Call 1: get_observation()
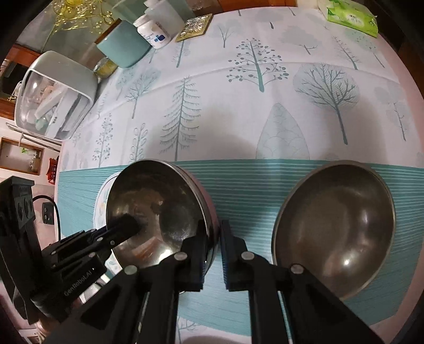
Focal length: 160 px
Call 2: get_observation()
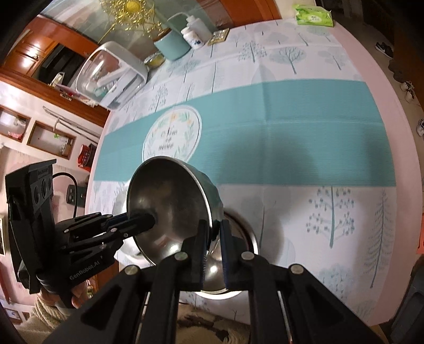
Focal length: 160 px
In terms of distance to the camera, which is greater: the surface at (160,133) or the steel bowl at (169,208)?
The surface at (160,133).

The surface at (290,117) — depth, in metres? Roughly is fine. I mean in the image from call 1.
About 0.16 m.

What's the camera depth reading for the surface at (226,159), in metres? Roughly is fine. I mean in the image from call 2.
About 0.30 m.

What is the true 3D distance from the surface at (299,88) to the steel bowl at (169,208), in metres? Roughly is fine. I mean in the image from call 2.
About 0.33 m.

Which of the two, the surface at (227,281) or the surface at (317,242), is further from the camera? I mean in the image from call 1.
The surface at (317,242).

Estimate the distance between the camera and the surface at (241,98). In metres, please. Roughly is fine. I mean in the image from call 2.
About 0.32 m.

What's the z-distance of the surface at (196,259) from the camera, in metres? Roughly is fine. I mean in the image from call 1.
About 0.08 m.

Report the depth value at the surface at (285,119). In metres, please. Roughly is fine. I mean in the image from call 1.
About 0.16 m.

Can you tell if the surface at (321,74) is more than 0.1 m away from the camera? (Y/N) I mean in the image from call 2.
Y.

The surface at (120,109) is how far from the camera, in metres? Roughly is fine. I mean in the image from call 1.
About 0.28 m.

